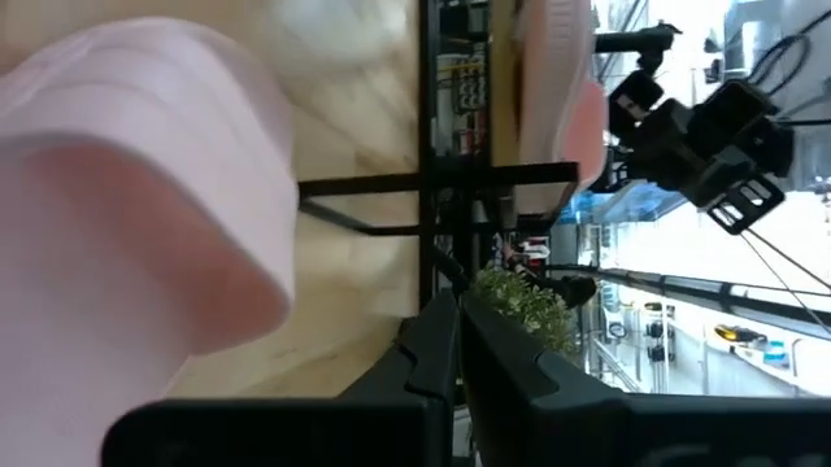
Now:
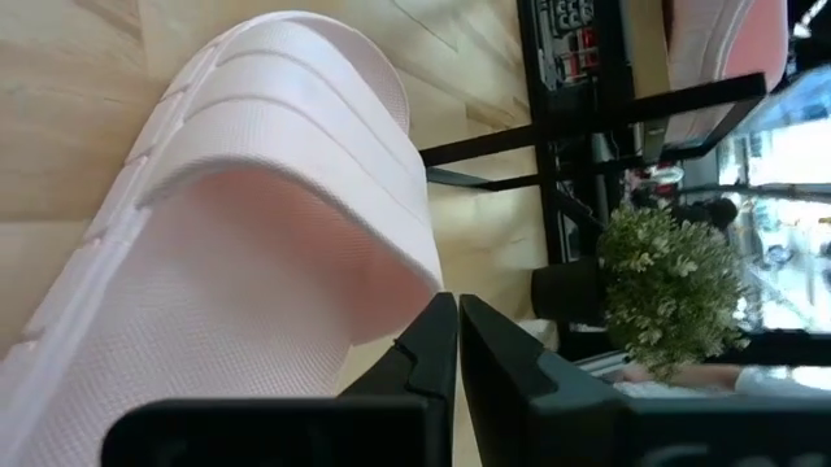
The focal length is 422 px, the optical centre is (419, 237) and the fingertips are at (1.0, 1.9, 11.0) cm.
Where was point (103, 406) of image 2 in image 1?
out of view
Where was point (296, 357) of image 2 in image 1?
[123, 362]
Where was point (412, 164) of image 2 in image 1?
[285, 186]
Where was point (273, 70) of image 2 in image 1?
[154, 69]
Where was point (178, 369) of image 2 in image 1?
out of view
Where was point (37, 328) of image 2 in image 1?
out of view
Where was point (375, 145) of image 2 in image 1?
[249, 159]
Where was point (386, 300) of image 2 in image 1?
[239, 314]
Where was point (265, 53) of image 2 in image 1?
[153, 54]
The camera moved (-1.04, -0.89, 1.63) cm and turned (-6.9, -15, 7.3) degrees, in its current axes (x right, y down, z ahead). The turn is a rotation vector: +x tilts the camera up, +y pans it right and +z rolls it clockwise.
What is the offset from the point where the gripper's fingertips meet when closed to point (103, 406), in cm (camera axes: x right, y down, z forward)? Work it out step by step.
Match in image 1: out of view, so can't triangulate
Depth ≈ 10.1 cm
Right of the camera = (x - centre x) × depth / focal length = (103 - 419) × 10.1 / 422 = -7.6 cm
Down from the camera = (y - centre y) × depth / focal length = (406 - 237) × 10.1 / 422 = 4.0 cm
Offset = (right, down, depth) - fingertips = (-7.6, 4.0, 10.1) - (1.0, 1.9, 11.0) = (-8.6, 2.1, -0.9) cm
Would the fingertips close on that exact spot? no
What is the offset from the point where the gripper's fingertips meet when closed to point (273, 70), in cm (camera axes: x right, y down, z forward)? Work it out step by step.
Match in image 1: (154, 69)
Lens distortion: small, but the shift is too small to rely on once the turn is undone
Depth ≈ 11.6 cm
Right of the camera = (x - centre x) × depth / focal length = (273 - 419) × 11.6 / 422 = -4.0 cm
Down from the camera = (y - centre y) × depth / focal length = (70 - 237) × 11.6 / 422 = -4.6 cm
Offset = (right, down, depth) - fingertips = (-4.0, -4.6, 11.6) - (1.0, 1.9, 11.0) = (-5.0, -6.5, 0.6) cm
Would the fingertips close on that exact spot? no
